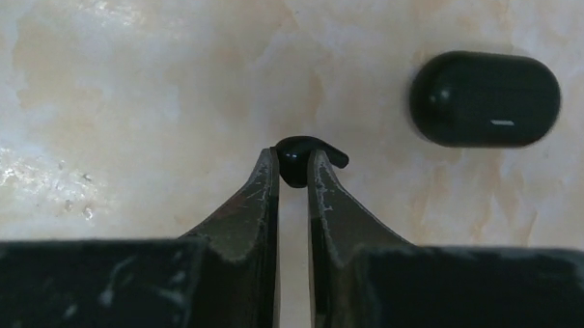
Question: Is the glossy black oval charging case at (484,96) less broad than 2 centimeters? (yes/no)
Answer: no

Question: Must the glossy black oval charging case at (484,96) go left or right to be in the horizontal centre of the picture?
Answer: left

